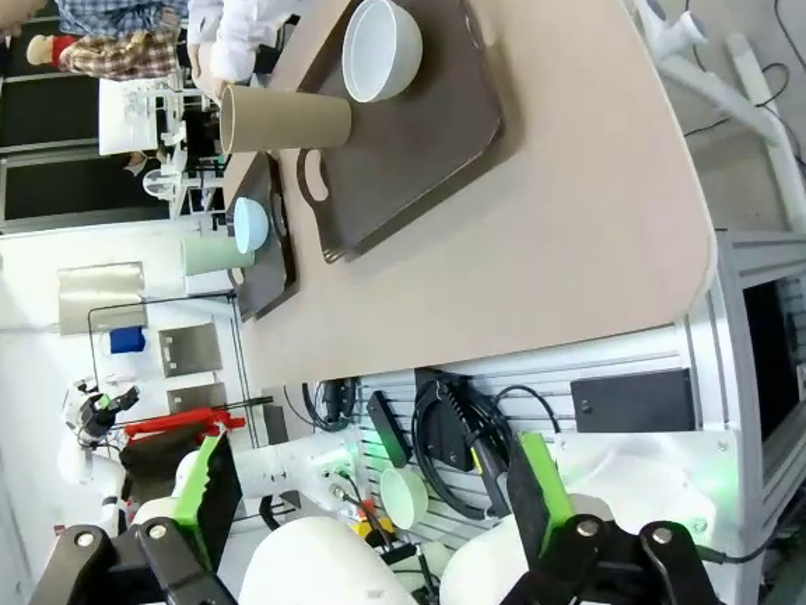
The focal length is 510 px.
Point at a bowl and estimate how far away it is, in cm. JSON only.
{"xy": [251, 219], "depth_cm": 95.3}
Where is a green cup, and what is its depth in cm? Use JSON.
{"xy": [213, 254], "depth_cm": 106.3}
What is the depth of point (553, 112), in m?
0.360
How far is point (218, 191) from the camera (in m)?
3.704
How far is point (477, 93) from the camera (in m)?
0.425
